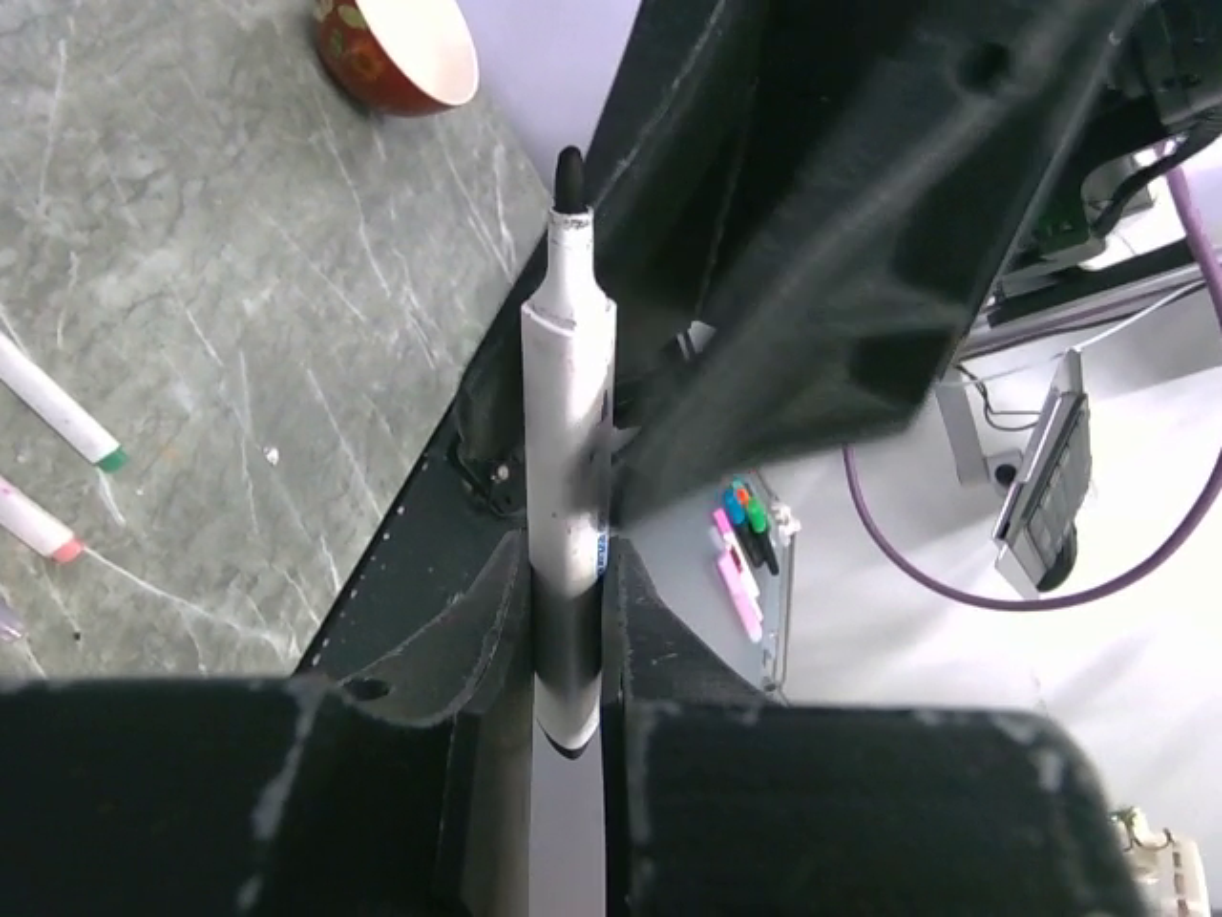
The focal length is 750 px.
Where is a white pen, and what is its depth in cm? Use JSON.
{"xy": [569, 314], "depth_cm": 9.3}
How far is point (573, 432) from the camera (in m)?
0.10
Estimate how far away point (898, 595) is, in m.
1.20
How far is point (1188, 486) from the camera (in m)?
0.96
